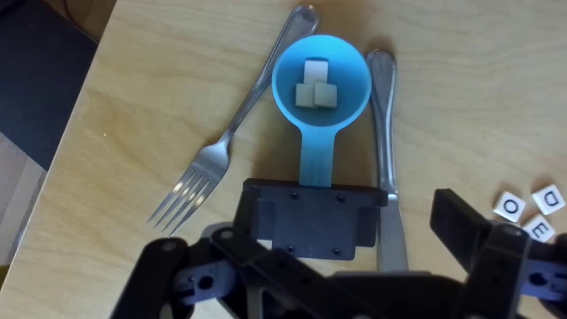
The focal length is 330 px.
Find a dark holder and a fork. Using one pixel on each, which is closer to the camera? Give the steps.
Dark holder: pixel (317, 220), depth: about 20.5 cm
Fork: pixel (200, 180), depth: about 25.3 cm
Comparison: 20.5 < 25.3
Closer: dark holder
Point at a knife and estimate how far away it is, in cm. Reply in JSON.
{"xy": [392, 255], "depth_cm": 24.6}
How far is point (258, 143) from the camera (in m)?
0.258
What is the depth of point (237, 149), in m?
0.257
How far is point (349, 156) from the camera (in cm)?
25.8
